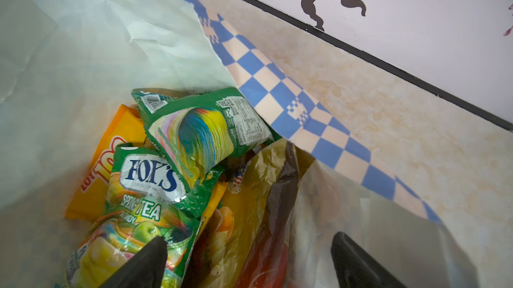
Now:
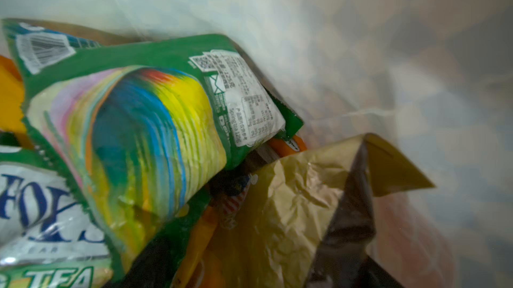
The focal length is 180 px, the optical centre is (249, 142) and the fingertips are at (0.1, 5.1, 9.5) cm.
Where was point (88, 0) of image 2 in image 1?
[168, 78]
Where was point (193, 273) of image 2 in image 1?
[213, 214]
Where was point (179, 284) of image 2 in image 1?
[205, 218]
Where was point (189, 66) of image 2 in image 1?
[216, 105]
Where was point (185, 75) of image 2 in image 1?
[214, 110]
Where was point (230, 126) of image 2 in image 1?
[236, 134]
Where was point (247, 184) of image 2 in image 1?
[246, 166]
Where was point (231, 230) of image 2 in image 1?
[237, 193]
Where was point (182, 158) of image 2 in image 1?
[213, 145]
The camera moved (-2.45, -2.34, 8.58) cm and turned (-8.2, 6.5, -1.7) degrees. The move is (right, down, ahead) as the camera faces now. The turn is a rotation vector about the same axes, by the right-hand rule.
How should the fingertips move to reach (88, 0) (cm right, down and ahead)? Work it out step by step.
Match in image 1: (168, 78)
Lens distortion: small
Without the rotation = (168, 78) rotated by (8.2, -6.5, 1.7) degrees = (138, 39)
Shift in x = 138 - 88 = 50 px
Pixels from centre = 138 - 249 = -111 px
Depth = (focal length · move right - pixels from centre · move ahead) / shift = (180 · (-2.45) - (-111) · 8.58) / 50 = (-441 - (-952.38)) / 50 = 511.38 / 50 = 10.2 cm
Right of the camera ≈ -9.2 cm
Down from the camera ≈ -7.6 cm
From the fingertips = (right, down, depth) - fingertips = (-9.2, -7.6, 10.2) - (0.1, 5.1, 9.5) = (-9.3, -12.7, 0.7) cm
Is that point where the fingertips would close? no
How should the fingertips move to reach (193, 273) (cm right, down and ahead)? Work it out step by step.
Match in image 1: (213, 214)
Lens distortion: small
Without the rotation = (213, 214) rotated by (8.2, -6.5, 1.7) degrees = (192, 186)
Shift in y = 186 - 273 = -87 px
Pixels from centre = 186 - 142 = 44 px
Depth = (focal length · move down - pixels from centre · move ahead) / shift = (180 · (-2.34) - 44 · 8.58) / (-87) = (-421.2 - 377.52) / (-87) = -798.72 / (-87) = 9.2 cm
Right of the camera ≈ -2.9 cm
Down from the camera ≈ 6.2 cm
From the fingertips = (right, down, depth) - fingertips = (-2.9, 6.2, 9.2) - (0.1, 5.1, 9.5) = (-3.0, 1.1, -0.3) cm
Is that point where the fingertips would close? maybe
